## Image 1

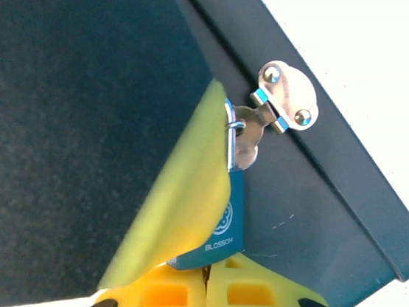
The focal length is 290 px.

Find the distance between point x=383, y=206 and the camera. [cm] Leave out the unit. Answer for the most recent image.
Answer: 28.2
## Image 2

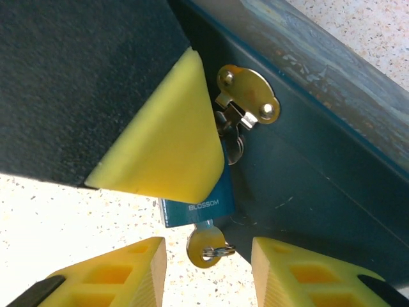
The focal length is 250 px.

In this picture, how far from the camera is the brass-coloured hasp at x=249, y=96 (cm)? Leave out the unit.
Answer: 7.2
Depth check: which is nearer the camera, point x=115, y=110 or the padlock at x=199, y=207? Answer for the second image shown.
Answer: point x=115, y=110
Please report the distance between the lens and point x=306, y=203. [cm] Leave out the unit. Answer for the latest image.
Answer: 8.2
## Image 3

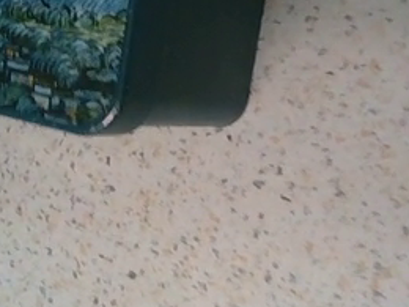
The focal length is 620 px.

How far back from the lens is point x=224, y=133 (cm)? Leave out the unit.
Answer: 23.8
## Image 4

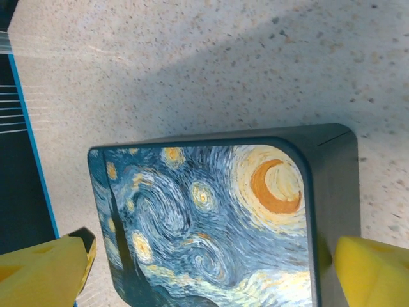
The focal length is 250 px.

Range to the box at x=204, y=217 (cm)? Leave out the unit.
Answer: 11.6
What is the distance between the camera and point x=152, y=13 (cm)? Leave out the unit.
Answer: 22.4
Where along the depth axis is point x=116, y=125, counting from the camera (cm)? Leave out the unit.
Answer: 30.4
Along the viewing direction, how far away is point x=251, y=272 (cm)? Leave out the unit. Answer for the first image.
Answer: 7.5
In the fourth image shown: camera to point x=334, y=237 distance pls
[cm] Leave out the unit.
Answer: 10.1
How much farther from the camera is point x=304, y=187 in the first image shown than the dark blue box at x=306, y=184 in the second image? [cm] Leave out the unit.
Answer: 17.6
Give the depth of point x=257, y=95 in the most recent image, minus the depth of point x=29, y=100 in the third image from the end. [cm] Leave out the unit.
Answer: 12.9
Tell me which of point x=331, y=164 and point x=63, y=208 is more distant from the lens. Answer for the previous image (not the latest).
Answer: point x=63, y=208
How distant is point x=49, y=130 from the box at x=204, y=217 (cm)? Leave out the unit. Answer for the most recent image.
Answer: 48.7
